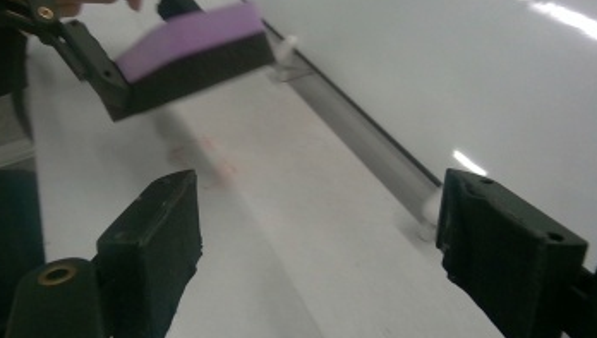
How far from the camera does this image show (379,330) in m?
0.171

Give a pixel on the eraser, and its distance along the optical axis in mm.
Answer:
(191,55), 150 mm

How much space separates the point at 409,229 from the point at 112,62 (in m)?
0.172

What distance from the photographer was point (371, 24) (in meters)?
0.237

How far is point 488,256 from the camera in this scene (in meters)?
0.080

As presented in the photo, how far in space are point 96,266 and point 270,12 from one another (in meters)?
0.286

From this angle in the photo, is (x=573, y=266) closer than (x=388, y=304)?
Yes

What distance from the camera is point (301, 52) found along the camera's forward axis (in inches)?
10.95

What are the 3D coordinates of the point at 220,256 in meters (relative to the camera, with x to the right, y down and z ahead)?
(-0.041, 0.046, 0.196)

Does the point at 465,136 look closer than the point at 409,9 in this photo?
Yes

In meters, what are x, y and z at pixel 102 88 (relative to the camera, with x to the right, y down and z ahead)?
(-0.090, -0.037, 0.167)

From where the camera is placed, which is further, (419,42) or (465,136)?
(419,42)

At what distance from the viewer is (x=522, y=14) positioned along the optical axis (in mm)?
180

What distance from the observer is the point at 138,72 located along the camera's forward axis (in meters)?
0.163

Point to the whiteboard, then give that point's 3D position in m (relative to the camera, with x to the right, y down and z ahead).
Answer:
(474, 62), at (0.088, -0.053, 0.190)

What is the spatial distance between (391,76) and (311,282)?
0.126 metres

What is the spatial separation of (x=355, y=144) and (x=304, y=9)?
114mm

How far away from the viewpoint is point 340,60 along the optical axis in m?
0.250

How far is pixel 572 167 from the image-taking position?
0.158m
